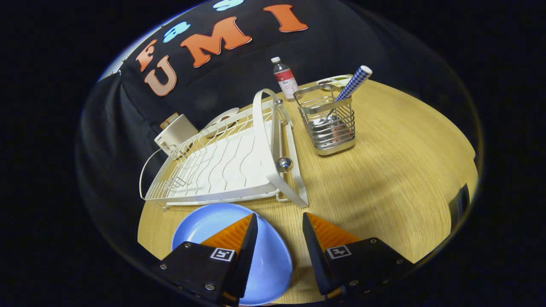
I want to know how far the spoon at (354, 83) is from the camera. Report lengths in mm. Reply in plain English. 107 mm.
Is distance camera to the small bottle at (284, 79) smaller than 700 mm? Yes
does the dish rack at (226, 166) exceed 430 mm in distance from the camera No
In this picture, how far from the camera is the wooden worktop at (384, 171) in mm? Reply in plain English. That's 160 mm.
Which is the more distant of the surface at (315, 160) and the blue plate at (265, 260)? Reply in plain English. The surface at (315, 160) is the farther one.
